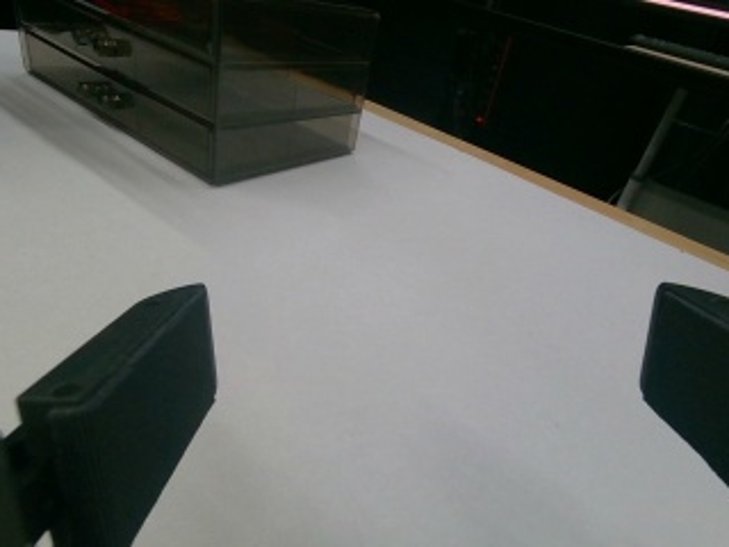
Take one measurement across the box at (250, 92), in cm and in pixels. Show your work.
Real size ≈ 22.3 cm
Edges: (62, 92), (365, 92)
Size in pixels = 365 - 62 = 303 px
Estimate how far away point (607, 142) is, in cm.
173.5
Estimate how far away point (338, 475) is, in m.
0.152
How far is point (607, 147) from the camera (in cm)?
173.7
